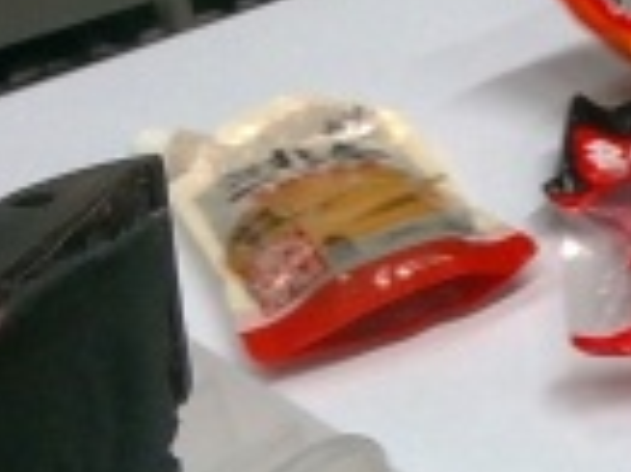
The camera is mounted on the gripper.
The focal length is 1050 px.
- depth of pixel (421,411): 11.3in.
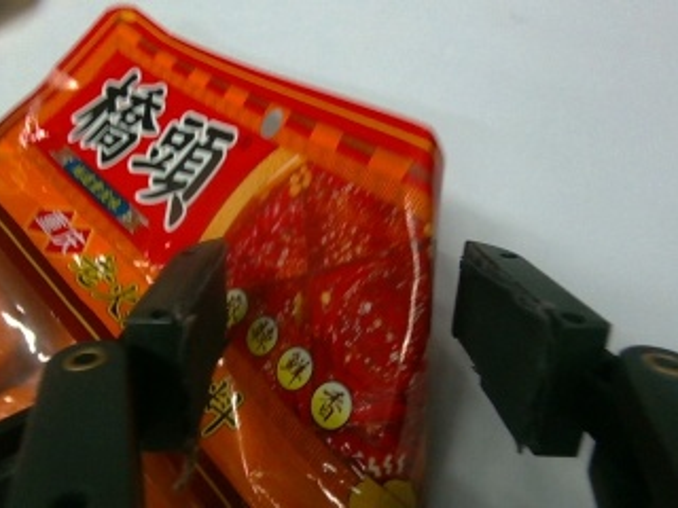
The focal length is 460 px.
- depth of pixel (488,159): 5.8in.
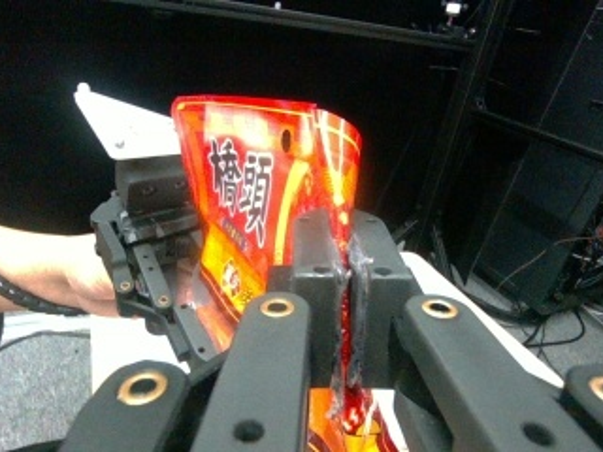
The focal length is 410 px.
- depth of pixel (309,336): 2.6in.
